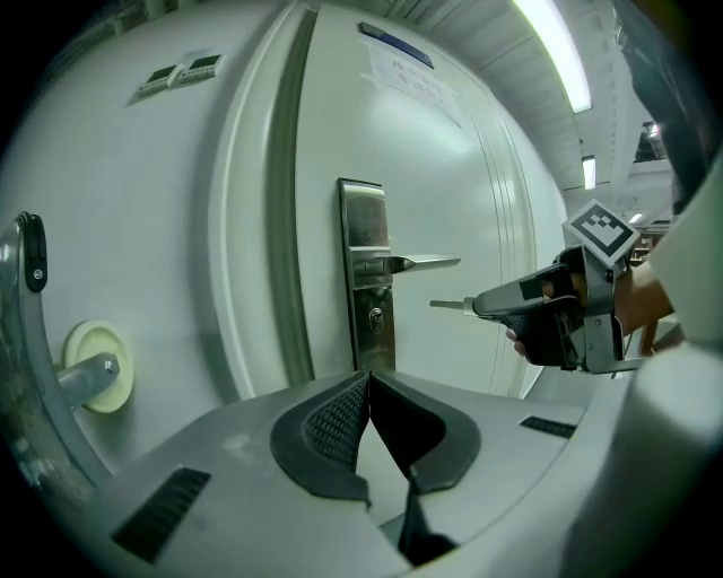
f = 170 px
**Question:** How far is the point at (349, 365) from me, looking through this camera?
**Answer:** 0.232 meters

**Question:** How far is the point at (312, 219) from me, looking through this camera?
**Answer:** 0.201 meters

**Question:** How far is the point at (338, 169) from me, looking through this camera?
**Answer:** 0.211 meters

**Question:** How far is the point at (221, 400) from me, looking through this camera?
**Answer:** 0.171 meters

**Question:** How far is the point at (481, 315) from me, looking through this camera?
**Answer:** 0.170 meters

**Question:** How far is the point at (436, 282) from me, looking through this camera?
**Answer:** 0.304 meters

